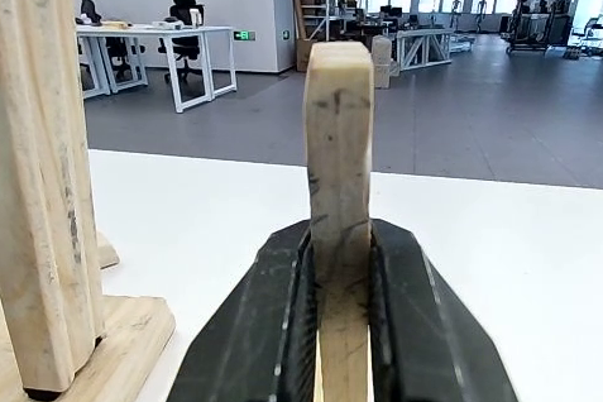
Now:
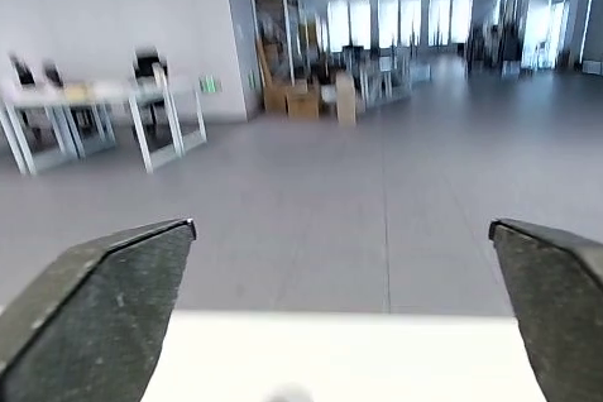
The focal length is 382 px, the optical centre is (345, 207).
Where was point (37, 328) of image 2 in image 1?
on the gripper
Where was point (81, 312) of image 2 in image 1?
on the gripper
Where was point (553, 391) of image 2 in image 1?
on the gripper
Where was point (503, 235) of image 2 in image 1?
on the gripper
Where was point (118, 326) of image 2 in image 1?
on the gripper
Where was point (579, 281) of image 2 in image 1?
on the gripper
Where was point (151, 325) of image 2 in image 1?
on the gripper
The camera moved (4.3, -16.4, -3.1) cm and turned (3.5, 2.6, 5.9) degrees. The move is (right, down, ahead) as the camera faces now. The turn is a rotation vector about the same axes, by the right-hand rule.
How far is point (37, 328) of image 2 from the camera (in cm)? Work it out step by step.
Same point in image 1: it moves with the camera, so can't triangulate
Estimated depth ≈ 6.1 cm
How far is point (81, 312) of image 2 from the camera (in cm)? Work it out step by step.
Same point in image 1: it moves with the camera, so can't triangulate
Estimated depth ≈ 6.3 cm
